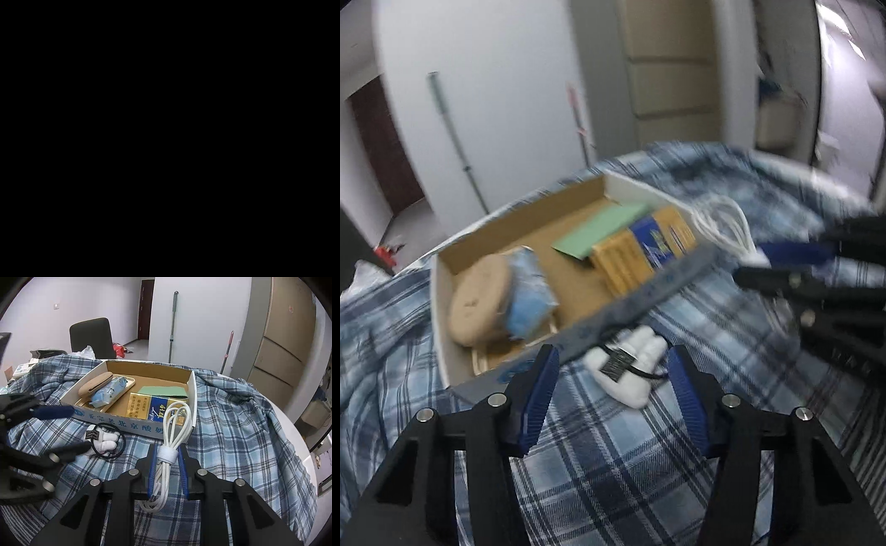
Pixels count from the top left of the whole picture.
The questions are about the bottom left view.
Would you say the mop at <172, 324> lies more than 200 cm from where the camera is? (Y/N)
N

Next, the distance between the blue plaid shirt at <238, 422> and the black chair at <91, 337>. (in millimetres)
approximately 1113 mm

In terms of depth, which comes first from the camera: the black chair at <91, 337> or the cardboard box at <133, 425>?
the cardboard box

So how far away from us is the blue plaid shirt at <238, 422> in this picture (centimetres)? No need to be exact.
approximately 24 cm

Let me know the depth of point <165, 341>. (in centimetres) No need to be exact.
approximately 118 cm

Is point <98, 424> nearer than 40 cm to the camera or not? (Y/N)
Y

